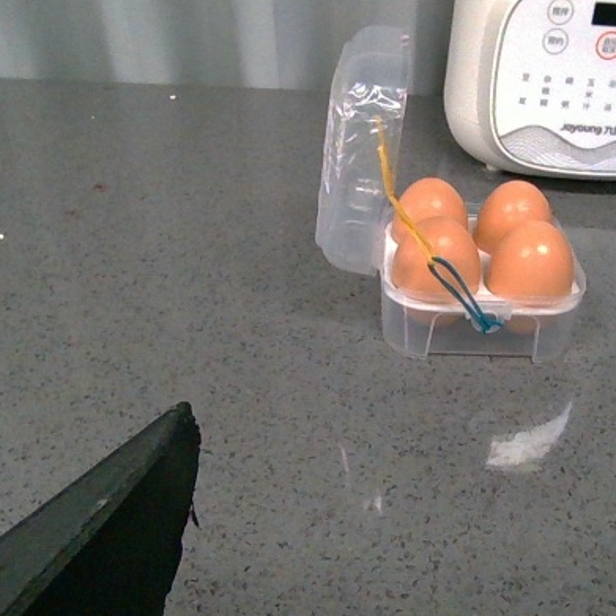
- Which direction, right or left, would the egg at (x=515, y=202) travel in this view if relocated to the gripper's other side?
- left
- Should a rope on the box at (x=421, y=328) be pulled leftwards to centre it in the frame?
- yes
